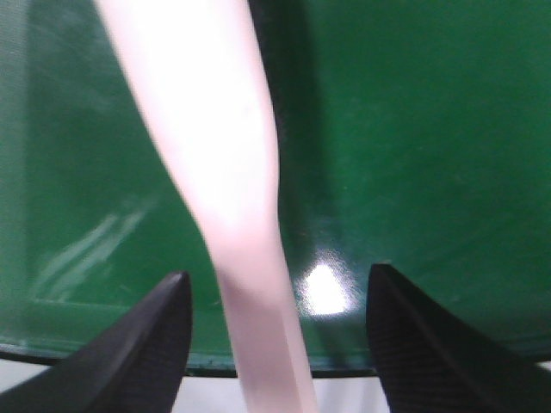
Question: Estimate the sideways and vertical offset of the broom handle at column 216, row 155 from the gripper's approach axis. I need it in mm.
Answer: It's 16 mm left and 39 mm up.

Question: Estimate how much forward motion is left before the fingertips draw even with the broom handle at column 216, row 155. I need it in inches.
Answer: Still 0.4 in.

